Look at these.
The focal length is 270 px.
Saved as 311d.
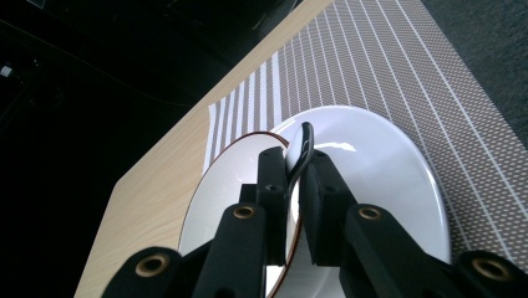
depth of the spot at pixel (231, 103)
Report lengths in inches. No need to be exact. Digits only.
16
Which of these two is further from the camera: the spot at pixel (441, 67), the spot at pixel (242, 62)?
spot at pixel (242, 62)
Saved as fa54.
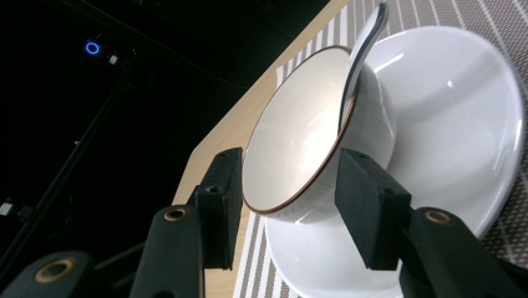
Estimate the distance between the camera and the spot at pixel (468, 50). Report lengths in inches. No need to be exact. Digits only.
6
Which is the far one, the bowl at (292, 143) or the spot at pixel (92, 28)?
spot at pixel (92, 28)
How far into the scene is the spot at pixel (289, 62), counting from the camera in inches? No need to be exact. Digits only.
17
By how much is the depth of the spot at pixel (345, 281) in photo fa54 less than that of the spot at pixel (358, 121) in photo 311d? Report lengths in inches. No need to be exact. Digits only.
1
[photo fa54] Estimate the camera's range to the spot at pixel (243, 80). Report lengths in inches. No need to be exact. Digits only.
68
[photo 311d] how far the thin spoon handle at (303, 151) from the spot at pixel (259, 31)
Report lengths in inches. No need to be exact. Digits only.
91
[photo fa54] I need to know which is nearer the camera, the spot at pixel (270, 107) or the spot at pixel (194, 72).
spot at pixel (270, 107)
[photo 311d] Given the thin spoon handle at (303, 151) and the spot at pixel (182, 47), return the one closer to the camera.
thin spoon handle at (303, 151)
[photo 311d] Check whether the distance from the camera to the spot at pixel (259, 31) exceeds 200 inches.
Nope.
